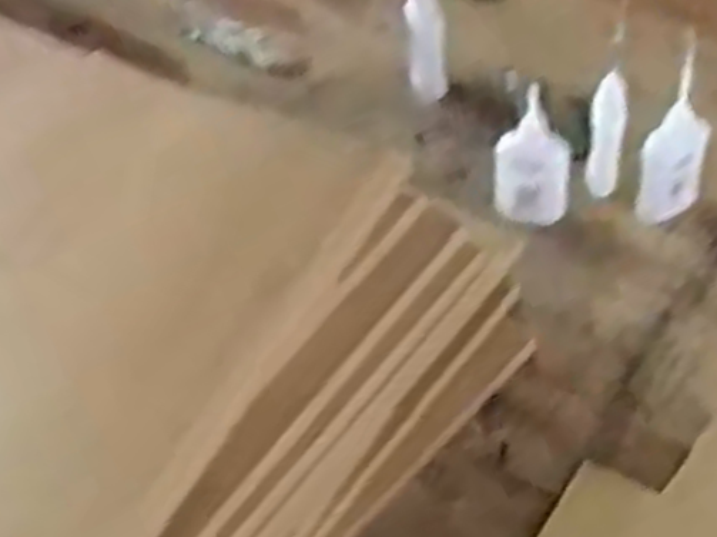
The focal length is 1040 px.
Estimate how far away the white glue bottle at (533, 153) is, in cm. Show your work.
Edges: (533, 82), (533, 225)
True span ~ 9.2 cm
Span in pixels = 225 - 82 = 143 px
Depth = focal length * true span / span in pixels = 1040 * 9.2 / 143 = 66.9 cm
